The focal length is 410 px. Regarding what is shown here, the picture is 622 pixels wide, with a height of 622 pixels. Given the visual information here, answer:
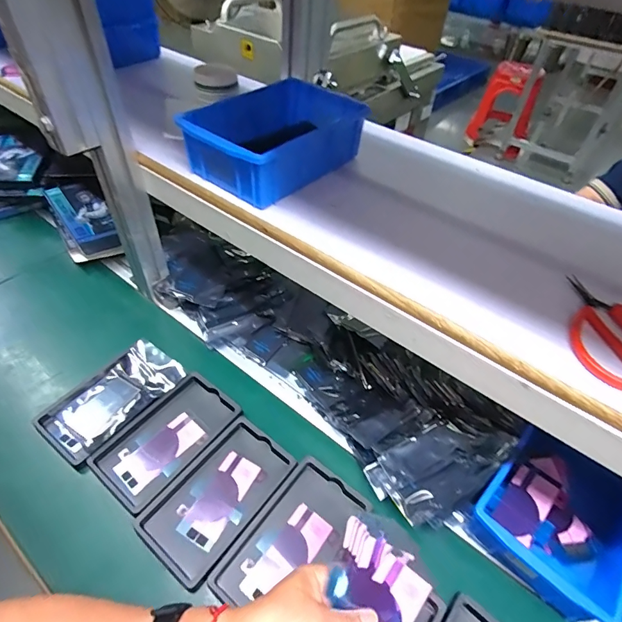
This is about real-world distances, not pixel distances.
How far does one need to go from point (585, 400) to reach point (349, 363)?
0.960 ft

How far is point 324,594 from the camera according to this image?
33.5 cm

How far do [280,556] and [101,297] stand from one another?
48.1cm

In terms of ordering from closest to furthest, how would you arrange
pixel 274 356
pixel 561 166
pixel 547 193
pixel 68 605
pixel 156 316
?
pixel 68 605 < pixel 547 193 < pixel 274 356 < pixel 156 316 < pixel 561 166

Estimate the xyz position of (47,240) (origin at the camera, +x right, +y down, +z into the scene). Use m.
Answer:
(-0.480, -0.129, 0.742)

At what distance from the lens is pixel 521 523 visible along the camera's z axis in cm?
42.8

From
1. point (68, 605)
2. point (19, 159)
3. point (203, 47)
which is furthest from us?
point (203, 47)

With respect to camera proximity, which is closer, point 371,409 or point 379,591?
point 379,591

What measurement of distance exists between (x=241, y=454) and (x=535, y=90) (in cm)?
265.1

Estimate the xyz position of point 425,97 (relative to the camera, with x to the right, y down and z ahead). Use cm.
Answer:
(46.6, -86.8, 165.8)

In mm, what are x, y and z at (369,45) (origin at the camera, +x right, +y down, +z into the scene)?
(171, -784, 1202)

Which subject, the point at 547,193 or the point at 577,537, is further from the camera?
the point at 547,193

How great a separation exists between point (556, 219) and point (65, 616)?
0.623 m

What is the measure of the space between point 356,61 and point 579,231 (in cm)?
99.6

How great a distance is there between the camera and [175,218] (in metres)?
0.764

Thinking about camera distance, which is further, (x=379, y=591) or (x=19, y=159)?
(x=19, y=159)

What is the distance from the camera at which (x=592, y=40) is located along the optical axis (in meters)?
2.030

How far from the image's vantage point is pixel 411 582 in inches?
13.25

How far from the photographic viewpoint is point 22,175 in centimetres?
73.9

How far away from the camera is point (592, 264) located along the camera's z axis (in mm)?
475

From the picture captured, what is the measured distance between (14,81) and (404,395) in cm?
72.8

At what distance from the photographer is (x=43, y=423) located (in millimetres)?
484

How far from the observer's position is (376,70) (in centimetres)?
131.2
